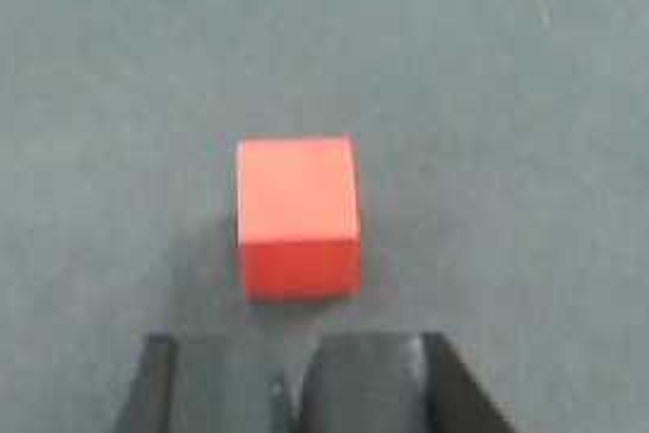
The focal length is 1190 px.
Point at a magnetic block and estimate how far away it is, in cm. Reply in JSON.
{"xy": [296, 186], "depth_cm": 34.3}
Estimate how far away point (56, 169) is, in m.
0.392
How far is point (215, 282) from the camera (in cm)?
36.4
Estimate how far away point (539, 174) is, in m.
0.386
